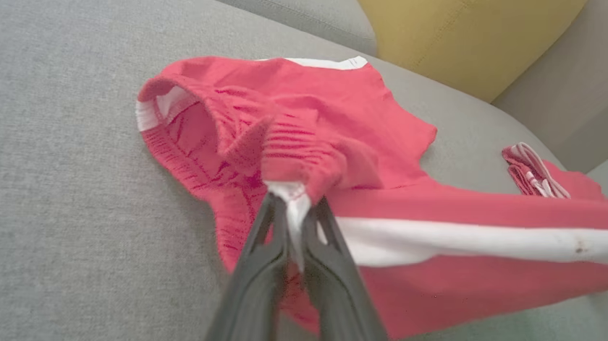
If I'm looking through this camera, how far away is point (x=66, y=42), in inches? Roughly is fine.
Roughly 10 inches from the viewpoint.
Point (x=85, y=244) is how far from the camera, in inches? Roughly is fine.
Estimated at 7 inches.
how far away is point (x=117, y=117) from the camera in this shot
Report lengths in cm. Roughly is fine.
About 22 centimeters.
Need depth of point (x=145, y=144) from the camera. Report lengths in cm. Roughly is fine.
About 22 centimeters.
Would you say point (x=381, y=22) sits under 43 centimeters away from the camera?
Nope.
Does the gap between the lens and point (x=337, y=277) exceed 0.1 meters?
Nope.
